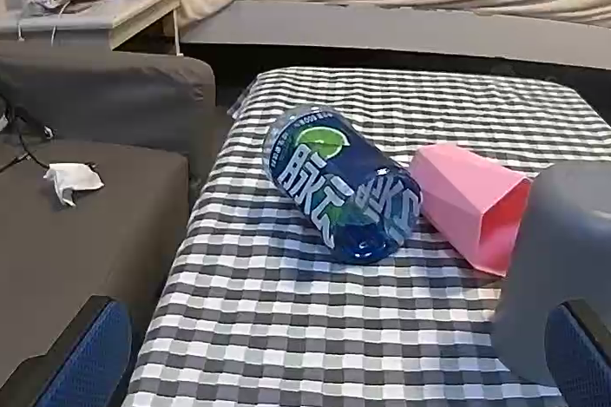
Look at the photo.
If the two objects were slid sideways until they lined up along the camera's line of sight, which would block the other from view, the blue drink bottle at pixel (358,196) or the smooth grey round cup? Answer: The smooth grey round cup
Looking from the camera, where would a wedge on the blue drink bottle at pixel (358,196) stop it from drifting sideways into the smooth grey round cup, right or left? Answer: Right
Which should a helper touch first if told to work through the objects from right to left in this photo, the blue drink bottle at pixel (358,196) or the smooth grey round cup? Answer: The smooth grey round cup
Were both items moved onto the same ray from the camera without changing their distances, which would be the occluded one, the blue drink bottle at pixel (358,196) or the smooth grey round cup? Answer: The blue drink bottle
